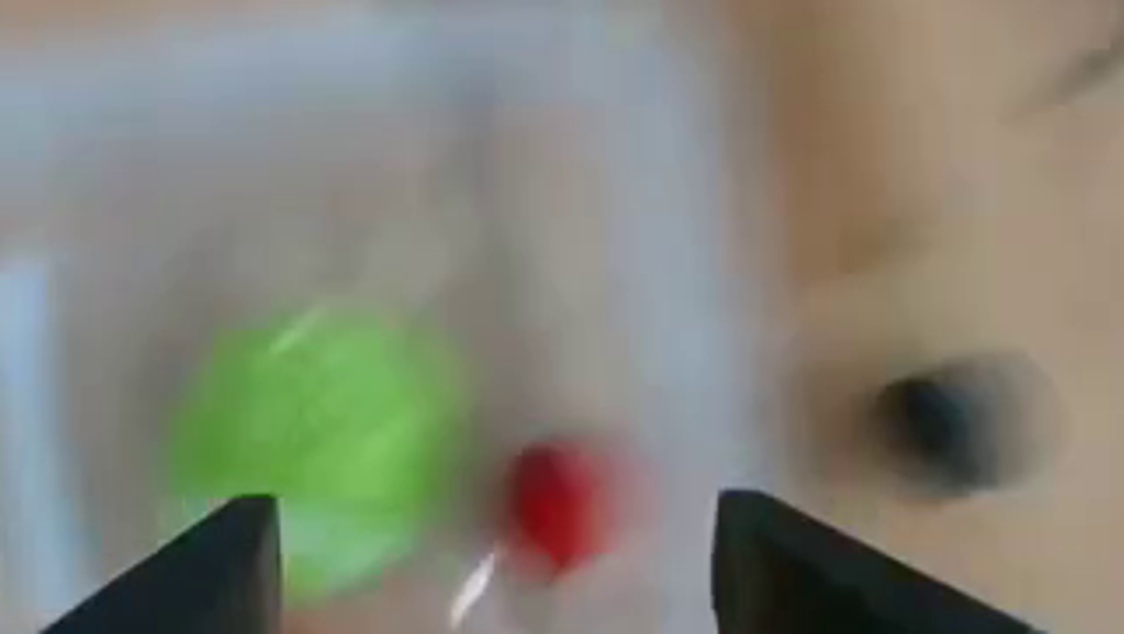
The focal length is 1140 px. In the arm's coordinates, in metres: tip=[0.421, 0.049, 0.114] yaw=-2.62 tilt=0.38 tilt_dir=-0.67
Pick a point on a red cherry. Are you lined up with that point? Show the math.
Red cherry: at (565, 471)
Going straight down, the gripper lands at: (537, 438)
Error right in the picture ~ 0.005 m
Error up in the picture ~ -0.007 m
Picture right, in the arm's axes = (cos(yaw), sin(yaw)) = (cos(-2.62), sin(-2.62)) = (-0.867, -0.498)
Picture up, in the arm's axes = (-sin(yaw), cos(yaw)) = (0.498, -0.867)
Move = error right * picture right + error up * picture up = 0.005 * (-0.867, -0.498) + (-0.007) * (0.498, -0.867) = (-0.008, 0.004) m
Target = tip + move = (0.421, 0.049) + (-0.008, 0.004) = (0.413, 0.053) m
Length of the move = sqrt((-0.008)**2 + 0.004**2) = 0.009 m
Lined up (within 0.02 m)? 0.009 < 0.02, so yes
